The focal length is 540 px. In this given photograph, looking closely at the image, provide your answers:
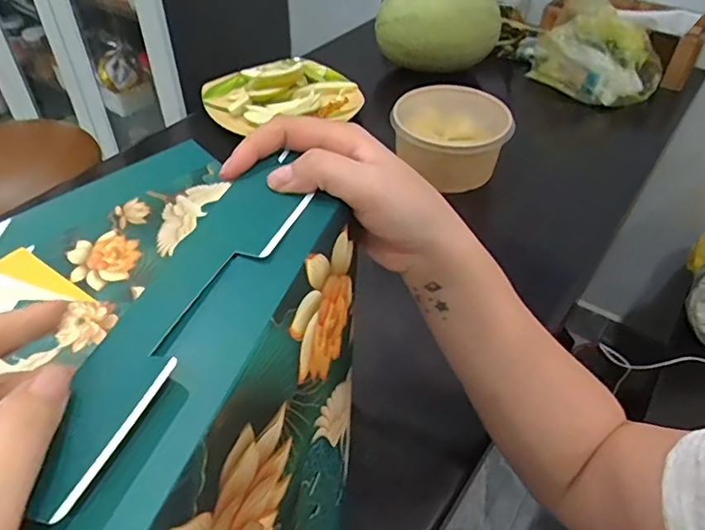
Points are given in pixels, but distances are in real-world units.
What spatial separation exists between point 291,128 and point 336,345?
0.403 ft

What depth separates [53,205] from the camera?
0.639 metres

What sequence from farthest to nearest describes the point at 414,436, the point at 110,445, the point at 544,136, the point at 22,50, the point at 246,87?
the point at 22,50, the point at 544,136, the point at 246,87, the point at 414,436, the point at 110,445

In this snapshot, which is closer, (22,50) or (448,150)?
(448,150)

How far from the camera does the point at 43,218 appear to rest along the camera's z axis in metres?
0.622

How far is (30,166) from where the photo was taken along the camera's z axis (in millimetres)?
1063

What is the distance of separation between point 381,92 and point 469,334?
2.036 ft

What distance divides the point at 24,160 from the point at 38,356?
73.5 centimetres

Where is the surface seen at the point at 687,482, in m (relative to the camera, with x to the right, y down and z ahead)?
(0.181, 0.117, 0.293)

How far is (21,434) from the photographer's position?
0.163 metres

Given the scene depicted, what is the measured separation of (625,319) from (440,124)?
0.964m

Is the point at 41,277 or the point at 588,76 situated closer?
the point at 41,277

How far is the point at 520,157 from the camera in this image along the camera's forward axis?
1.052m

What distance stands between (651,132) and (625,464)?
0.899 metres

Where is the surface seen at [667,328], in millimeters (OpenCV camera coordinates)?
(761, 153, 1312)

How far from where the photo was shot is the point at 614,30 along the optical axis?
846mm

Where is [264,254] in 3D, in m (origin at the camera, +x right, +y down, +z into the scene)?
(-0.040, -0.005, 0.245)

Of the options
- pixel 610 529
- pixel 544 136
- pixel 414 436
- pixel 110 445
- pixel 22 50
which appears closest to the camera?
pixel 110 445

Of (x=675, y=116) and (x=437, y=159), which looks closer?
(x=437, y=159)

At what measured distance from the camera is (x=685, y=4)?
0.849 metres

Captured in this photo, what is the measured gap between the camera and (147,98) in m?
1.398

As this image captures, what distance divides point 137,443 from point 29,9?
1661 mm

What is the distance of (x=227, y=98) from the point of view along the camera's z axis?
81.3 cm
